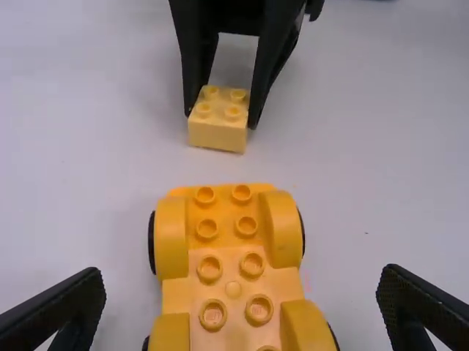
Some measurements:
Q1. The block near column 217, row 121 less wide than 10 mm? Answer in JSON.
A1. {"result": false}

Q2. Tell me the distance from the viewpoint to the block near column 217, row 121. Give it in millimetres. Answer in JSON.
A2. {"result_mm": 158}

